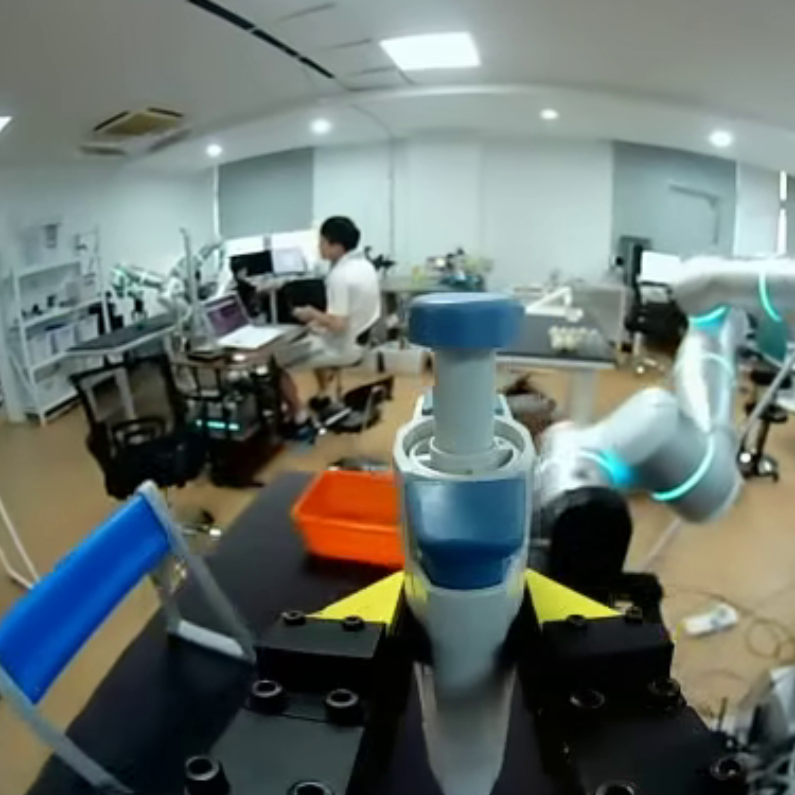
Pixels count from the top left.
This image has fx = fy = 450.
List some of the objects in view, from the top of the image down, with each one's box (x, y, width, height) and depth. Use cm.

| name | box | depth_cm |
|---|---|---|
| computer monitor | [271, 248, 36, 28] | 549.8 |
| computer monitor | [229, 250, 44, 28] | 541.0 |
| computer monitor | [636, 250, 47, 34] | 473.9 |
| computer monitor | [278, 278, 48, 44] | 418.3 |
| black office chair | [625, 284, 64, 91] | 427.2 |
| laptop | [206, 295, 95, 55] | 224.4 |
| computer monitor | [206, 295, 42, 44] | 220.6 |
| white table | [496, 312, 121, 112] | 200.5 |
| white table | [66, 316, 112, 104] | 236.1 |
| black office chair | [70, 354, 136, 146] | 147.6 |
| black office chair | [738, 365, 51, 116] | 240.8 |
| orange plastic bin | [290, 469, 113, 101] | 80.9 |

